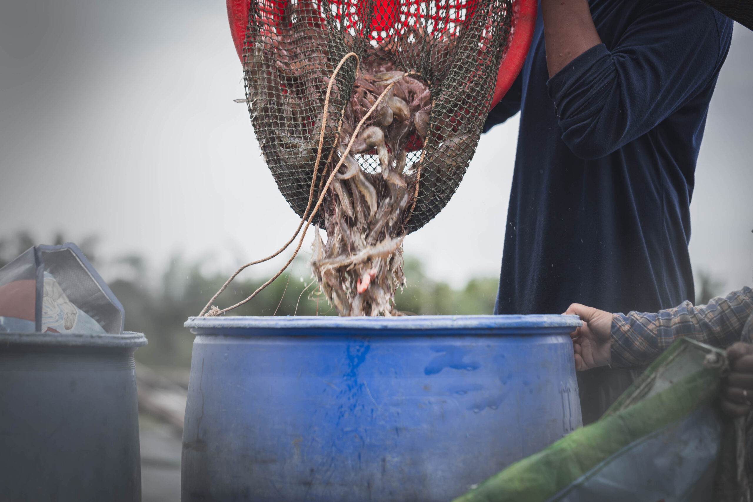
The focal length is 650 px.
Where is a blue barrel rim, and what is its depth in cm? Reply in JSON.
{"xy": [382, 326], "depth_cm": 94.1}
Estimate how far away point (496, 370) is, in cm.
96.0
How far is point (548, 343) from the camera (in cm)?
101.4
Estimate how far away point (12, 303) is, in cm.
106.8
